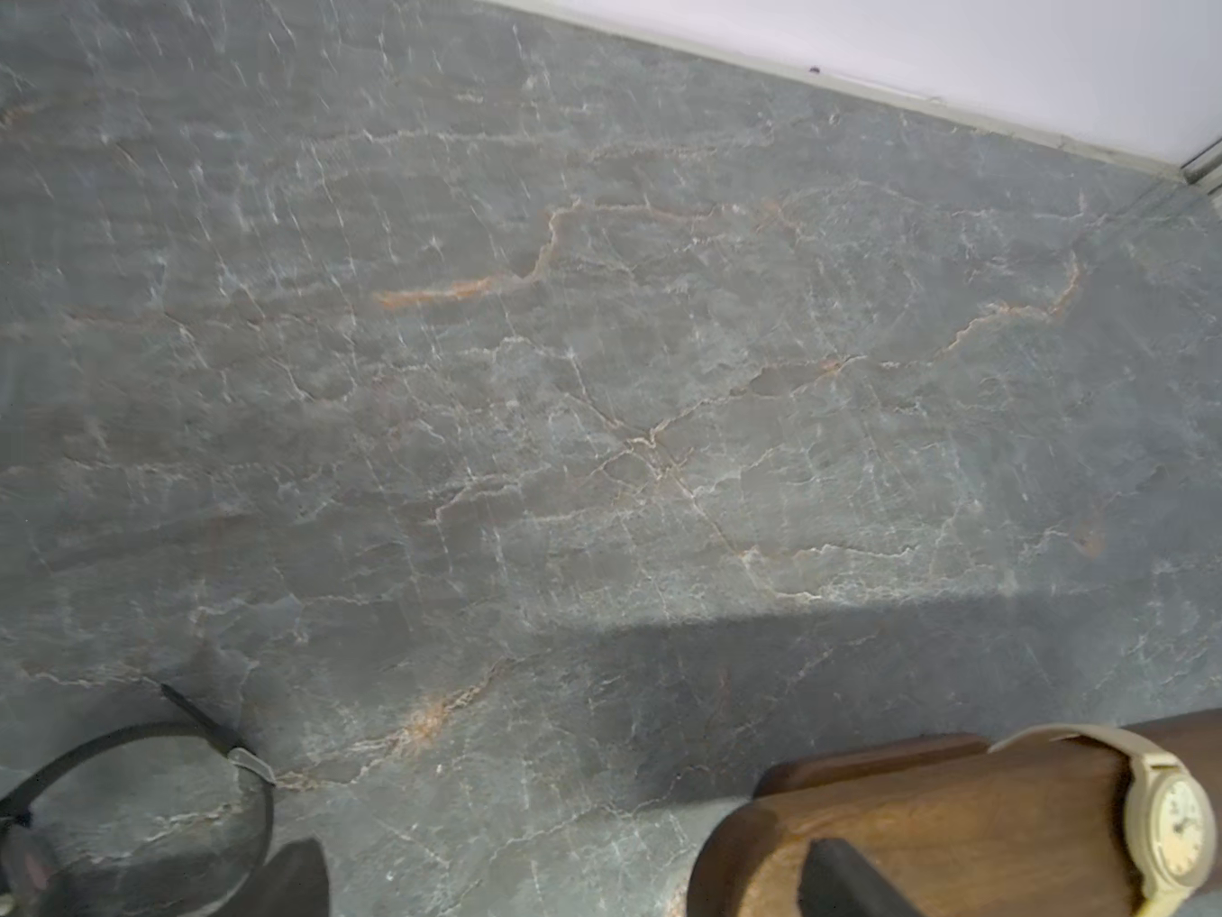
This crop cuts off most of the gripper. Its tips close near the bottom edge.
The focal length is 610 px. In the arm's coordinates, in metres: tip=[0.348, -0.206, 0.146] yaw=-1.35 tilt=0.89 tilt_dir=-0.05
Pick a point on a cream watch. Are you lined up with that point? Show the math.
Cream watch: pixel (1166, 820)
Spot straight below the gripper: (439, 830)
Gap right in the image ≈ 0.204 m
Gap up in the image ≈ 0.002 m
Image right, in the arm's axes = (cos(yaw), sin(yaw)) = (cos(-1.35), sin(-1.35)) = (0.219, -0.976)
Image up, in the arm's axes = (-sin(yaw), cos(yaw)) = (0.976, 0.219)
Move = gap right × image right + gap up × image up = 0.204 × (0.219, -0.976) + 0.002 × (0.976, 0.219) = (0.047, -0.199) m
Goal = tip + move = (0.348, -0.206) + (0.047, -0.199) = (0.395, -0.405) m
Distance to move = √(0.047² + (-0.199)²) = 0.204 m
Lined up (within 0.02 m)? 0.204 ≥ 0.02, so no
